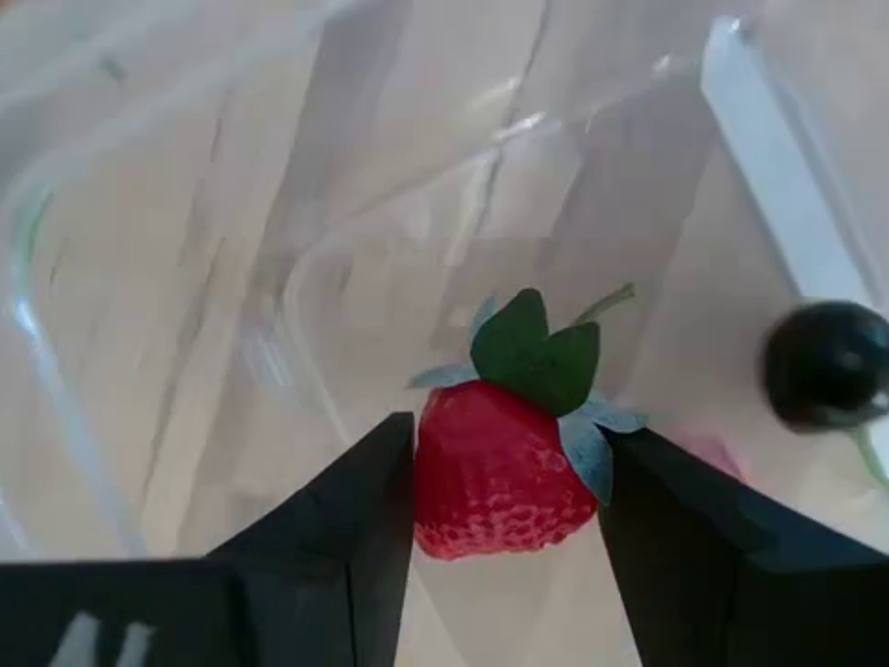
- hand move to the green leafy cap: 0.4 centimetres to the right, then 1.7 centimetres up, then 0.1 centimetres back.
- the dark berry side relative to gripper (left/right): Right.
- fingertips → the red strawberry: 1.6 centimetres.
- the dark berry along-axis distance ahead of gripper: 1.4 centimetres.
